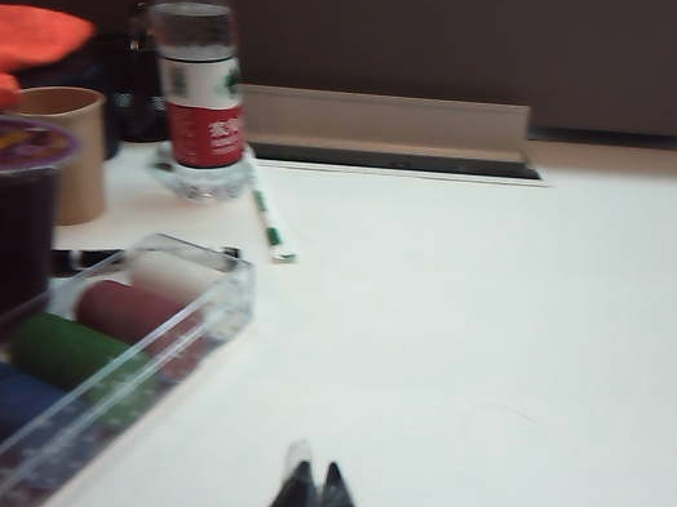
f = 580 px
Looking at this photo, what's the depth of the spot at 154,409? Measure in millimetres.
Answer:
About 315 millimetres
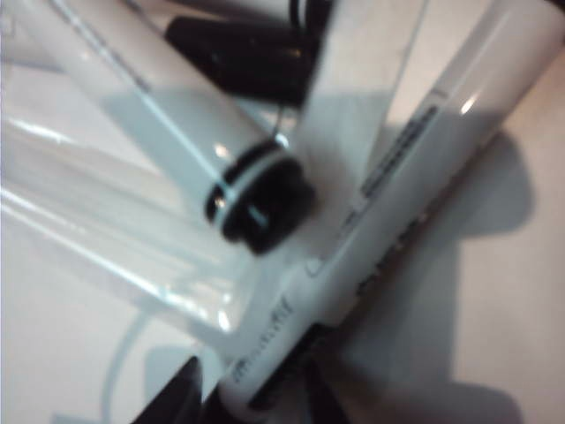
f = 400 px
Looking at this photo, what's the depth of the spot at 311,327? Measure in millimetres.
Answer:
About 80 millimetres
